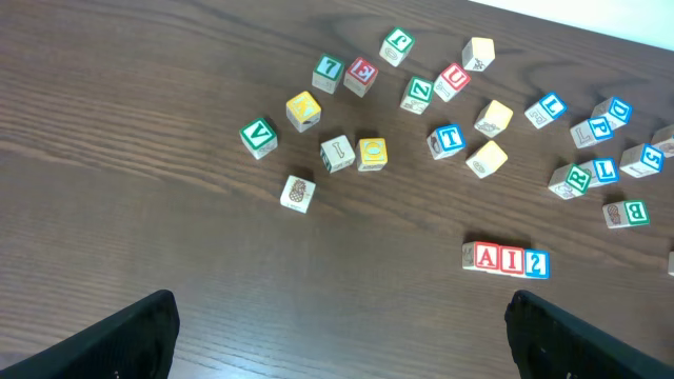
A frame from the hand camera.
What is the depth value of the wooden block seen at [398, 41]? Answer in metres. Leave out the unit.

0.430

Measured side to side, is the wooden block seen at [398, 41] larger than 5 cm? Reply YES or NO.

NO

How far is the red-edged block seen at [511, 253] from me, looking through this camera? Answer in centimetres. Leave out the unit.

38.2

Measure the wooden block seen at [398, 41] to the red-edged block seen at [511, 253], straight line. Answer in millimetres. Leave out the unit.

288

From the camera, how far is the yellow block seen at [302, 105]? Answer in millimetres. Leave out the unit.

392

